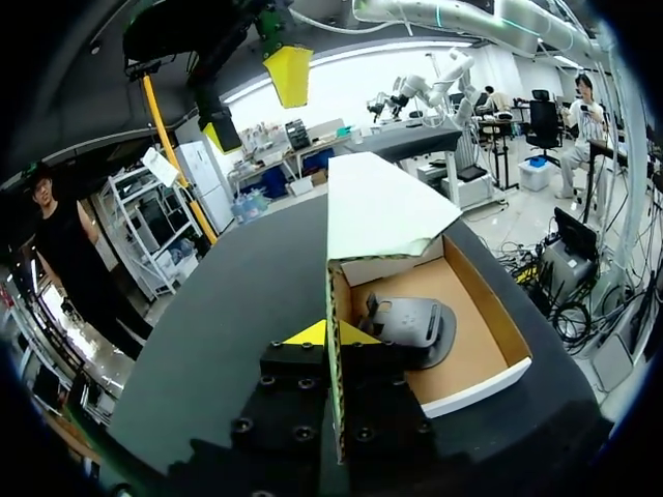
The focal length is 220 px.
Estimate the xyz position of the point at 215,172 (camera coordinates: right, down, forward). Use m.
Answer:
(-2.468, -1.493, 3.969)

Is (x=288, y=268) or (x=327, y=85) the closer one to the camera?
(x=288, y=268)

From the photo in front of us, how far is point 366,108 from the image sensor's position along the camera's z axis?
3.988 m

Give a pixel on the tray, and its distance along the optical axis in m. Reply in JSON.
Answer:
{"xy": [488, 337], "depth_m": 0.153}

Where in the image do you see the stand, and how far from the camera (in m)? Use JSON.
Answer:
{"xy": [410, 324], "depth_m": 0.176}

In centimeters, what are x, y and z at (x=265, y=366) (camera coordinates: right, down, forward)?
(-2.5, 4.6, 7.0)

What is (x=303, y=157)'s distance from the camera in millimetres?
4241

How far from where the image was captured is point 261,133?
4.234 m

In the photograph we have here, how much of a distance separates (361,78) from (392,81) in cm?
68.1

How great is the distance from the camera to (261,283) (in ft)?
1.226

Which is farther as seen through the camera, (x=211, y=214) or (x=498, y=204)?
(x=211, y=214)

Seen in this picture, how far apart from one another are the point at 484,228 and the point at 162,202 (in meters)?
4.320

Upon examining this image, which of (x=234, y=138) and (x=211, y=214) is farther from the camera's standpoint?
(x=211, y=214)

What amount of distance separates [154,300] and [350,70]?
557.6 centimetres

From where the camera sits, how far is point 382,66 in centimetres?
349.3

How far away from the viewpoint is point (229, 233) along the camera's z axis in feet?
2.439

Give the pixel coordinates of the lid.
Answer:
[379, 211]

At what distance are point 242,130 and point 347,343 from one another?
17.219 feet

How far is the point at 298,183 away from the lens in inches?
155.78

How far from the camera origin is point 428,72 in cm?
347.1
